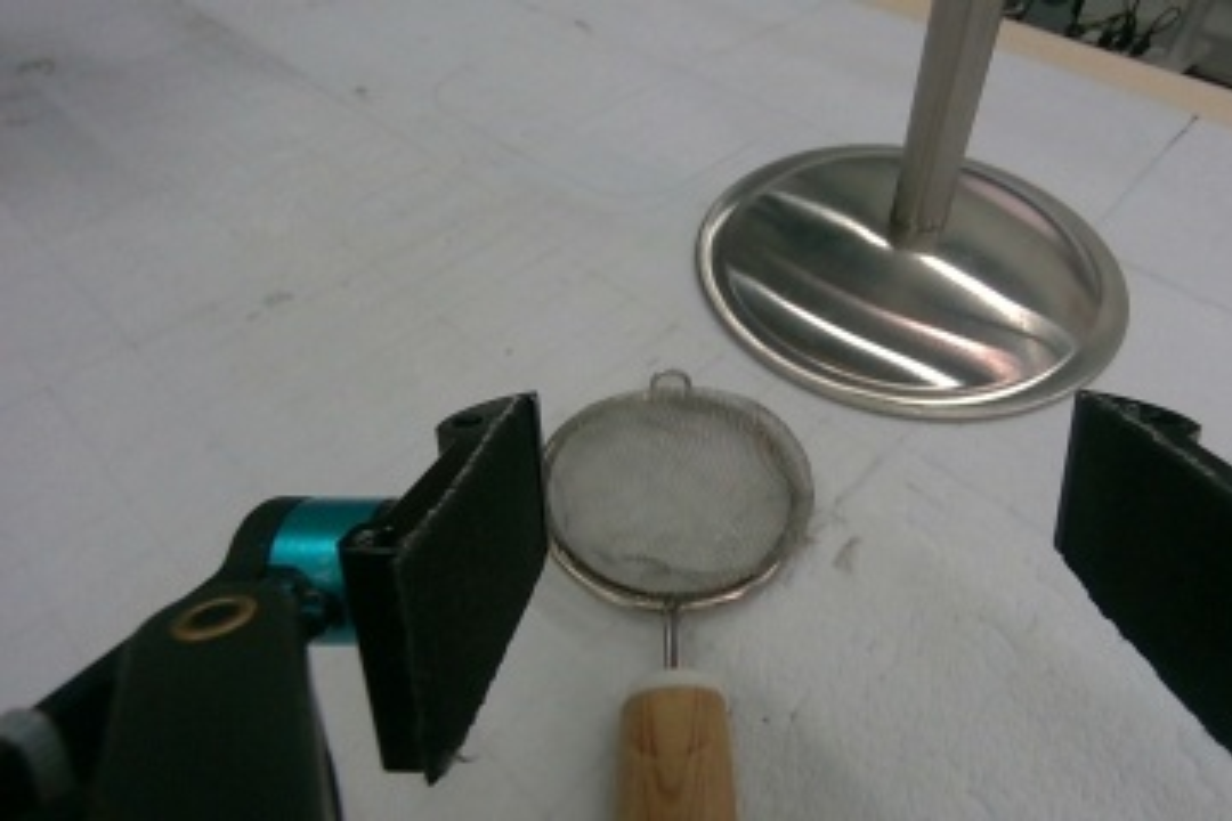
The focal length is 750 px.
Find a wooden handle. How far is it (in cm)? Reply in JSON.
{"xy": [675, 757], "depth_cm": 13.8}
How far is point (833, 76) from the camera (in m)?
0.350
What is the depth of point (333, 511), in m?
0.077
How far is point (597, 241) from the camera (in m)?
0.265
